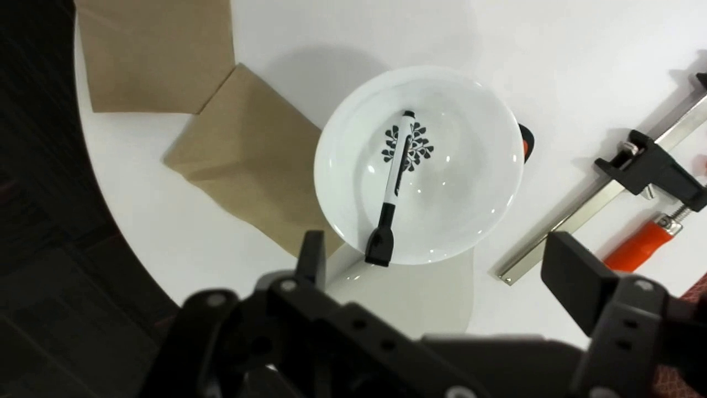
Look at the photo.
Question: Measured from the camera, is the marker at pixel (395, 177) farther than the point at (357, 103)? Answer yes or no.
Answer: Yes

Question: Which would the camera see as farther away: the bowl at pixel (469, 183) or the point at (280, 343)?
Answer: The bowl at pixel (469, 183)

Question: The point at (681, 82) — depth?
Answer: 333mm

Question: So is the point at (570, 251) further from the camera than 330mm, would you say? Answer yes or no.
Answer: No

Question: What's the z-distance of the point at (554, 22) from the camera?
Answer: 307mm

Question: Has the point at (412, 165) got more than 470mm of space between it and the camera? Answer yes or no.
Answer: No

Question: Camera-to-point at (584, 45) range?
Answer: 315mm

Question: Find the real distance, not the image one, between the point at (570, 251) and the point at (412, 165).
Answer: 209mm

